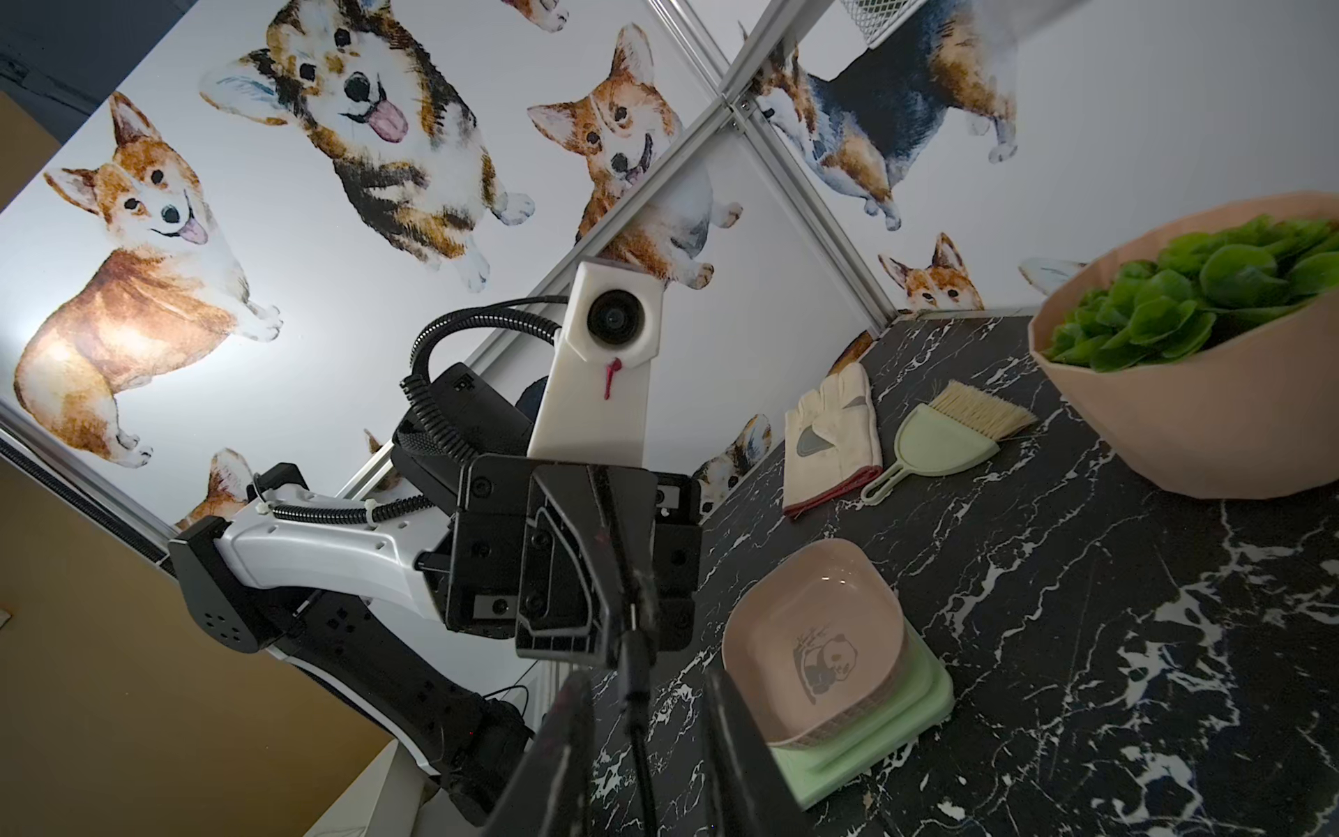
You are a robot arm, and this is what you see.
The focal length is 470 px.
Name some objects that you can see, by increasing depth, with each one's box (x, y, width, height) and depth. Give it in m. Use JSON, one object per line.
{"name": "light green tray", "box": [771, 625, 182, 184], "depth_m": 0.308}
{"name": "beige bristle brush", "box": [861, 381, 175, 125], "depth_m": 0.470}
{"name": "light green dustpan", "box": [861, 403, 139, 103], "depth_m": 0.492}
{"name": "white glove", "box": [783, 363, 99, 155], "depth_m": 0.603}

